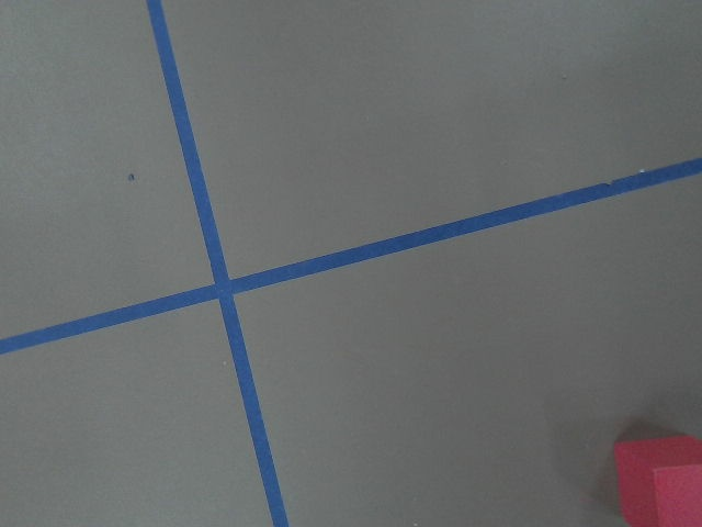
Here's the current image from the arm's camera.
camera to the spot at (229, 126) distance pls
13.8 in
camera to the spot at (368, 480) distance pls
13.5 in
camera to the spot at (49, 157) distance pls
14.0 in
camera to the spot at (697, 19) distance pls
13.4 in
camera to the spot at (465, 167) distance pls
13.6 in
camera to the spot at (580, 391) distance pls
13.3 in
